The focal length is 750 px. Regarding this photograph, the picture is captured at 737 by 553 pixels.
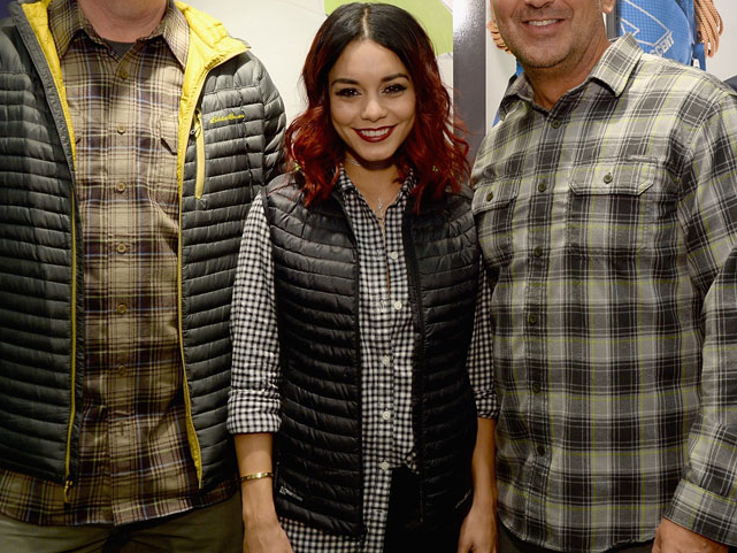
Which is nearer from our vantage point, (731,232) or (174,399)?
(731,232)

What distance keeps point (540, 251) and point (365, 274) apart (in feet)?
1.16

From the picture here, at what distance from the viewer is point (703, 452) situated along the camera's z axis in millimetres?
1300

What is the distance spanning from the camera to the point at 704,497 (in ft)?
4.23

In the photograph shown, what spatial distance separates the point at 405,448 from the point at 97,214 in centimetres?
84

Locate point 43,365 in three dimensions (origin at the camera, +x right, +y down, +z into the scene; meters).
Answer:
(-0.69, 0.19, 1.73)

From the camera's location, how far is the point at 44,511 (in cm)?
177

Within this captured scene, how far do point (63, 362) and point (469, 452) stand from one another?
2.92 ft

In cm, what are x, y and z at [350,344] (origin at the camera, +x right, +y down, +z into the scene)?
(-3, 13, 148)

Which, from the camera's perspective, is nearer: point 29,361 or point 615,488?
point 615,488

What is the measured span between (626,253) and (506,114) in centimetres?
48

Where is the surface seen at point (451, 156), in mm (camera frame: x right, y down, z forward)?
(182, -261, 1605)

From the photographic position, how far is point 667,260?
1.39 m

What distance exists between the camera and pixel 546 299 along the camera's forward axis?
1.45 meters

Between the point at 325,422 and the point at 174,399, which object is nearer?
the point at 325,422

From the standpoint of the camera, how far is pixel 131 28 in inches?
71.0

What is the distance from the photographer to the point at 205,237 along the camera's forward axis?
67.4 inches

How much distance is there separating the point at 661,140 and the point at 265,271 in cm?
83

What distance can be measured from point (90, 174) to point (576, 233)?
3.49ft

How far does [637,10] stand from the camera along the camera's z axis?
198 centimetres

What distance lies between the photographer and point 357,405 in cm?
149
